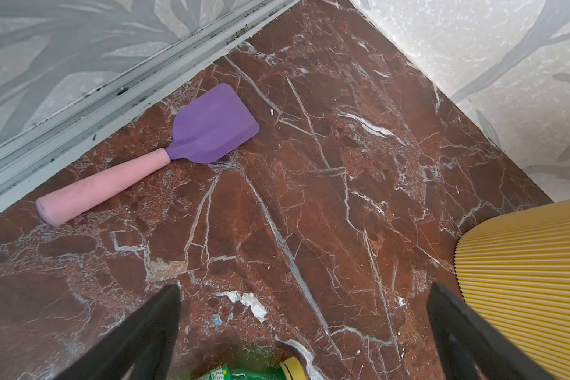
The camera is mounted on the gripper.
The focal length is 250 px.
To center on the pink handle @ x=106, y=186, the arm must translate left.
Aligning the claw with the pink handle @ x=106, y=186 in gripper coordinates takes 17.6 cm to the left and 3.5 cm down.
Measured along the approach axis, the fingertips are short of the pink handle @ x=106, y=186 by 13.1 cm.
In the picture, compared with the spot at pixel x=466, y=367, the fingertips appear higher.
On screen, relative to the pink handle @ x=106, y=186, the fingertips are lower.
